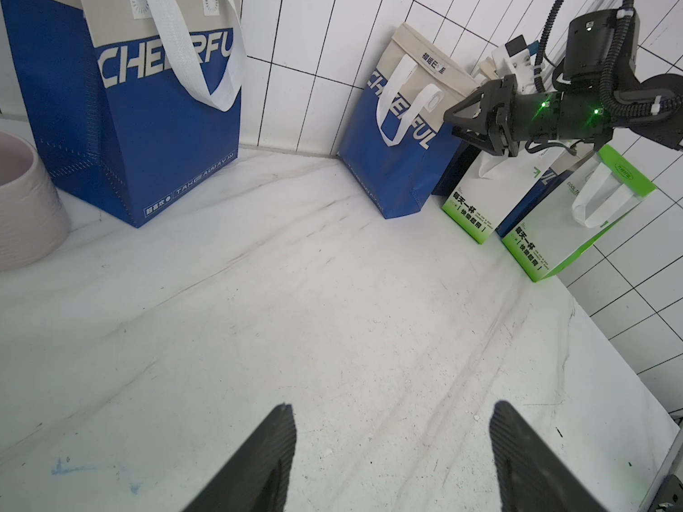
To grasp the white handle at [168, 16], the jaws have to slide left.
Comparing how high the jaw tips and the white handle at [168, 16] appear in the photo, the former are lower.
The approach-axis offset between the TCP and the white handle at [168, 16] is 27.2 cm.
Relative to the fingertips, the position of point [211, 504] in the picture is lower.
